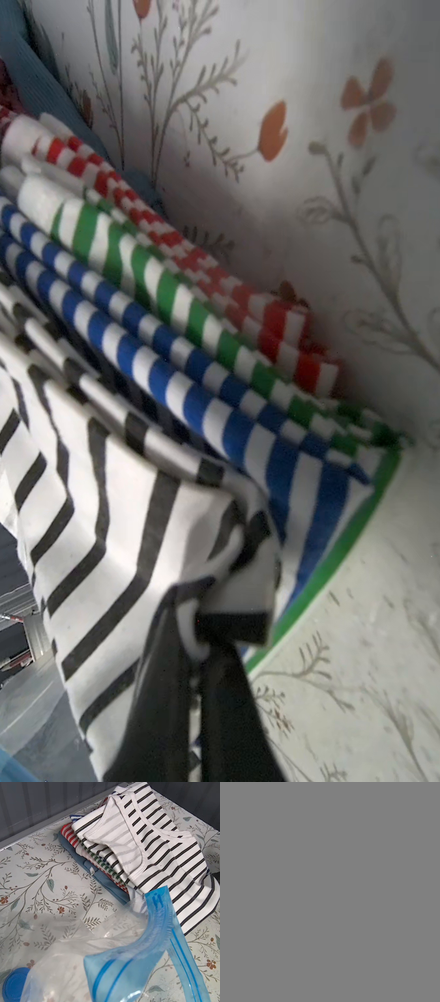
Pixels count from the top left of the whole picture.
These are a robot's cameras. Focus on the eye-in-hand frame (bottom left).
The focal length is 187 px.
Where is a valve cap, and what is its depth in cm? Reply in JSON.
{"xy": [15, 987], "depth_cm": 26.5}
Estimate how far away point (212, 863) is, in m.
0.469
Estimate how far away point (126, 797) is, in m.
0.381
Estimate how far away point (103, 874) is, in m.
0.385
